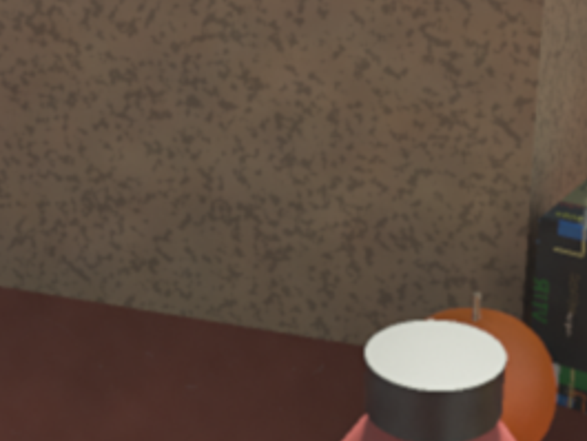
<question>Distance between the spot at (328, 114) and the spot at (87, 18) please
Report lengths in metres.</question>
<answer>around 0.109 m</answer>
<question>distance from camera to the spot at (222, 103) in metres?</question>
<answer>around 0.545 m</answer>
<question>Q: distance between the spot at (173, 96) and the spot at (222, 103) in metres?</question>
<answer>around 0.022 m</answer>
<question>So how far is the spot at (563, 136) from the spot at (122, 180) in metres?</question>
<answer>around 0.195 m</answer>
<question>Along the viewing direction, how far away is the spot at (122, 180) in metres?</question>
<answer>around 0.576 m</answer>
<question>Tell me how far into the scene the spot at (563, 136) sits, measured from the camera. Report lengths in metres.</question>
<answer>around 0.583 m</answer>
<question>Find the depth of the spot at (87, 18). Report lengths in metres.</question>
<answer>around 0.552 m</answer>
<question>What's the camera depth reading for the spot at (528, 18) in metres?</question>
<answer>around 0.486 m</answer>
